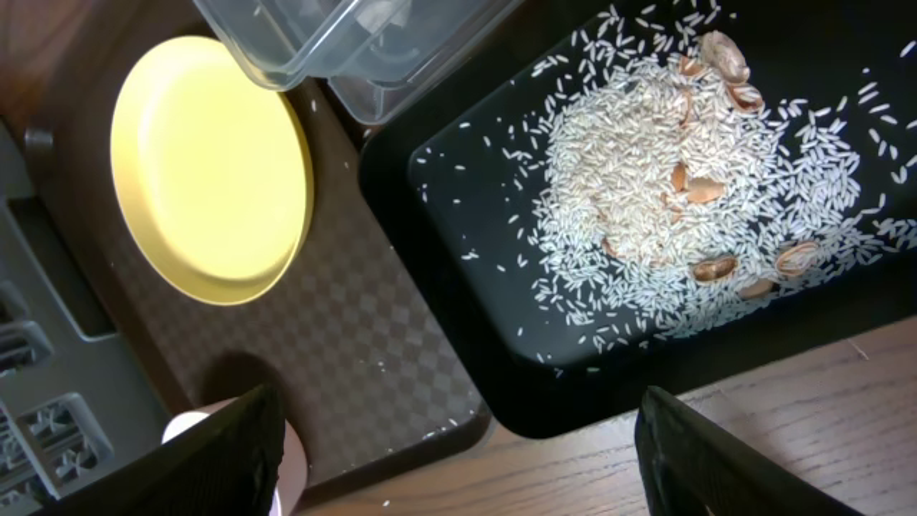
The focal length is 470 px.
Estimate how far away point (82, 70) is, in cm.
36.6
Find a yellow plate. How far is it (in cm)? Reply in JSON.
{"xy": [211, 164], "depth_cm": 34.1}
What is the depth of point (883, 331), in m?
0.21
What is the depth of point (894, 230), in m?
0.20
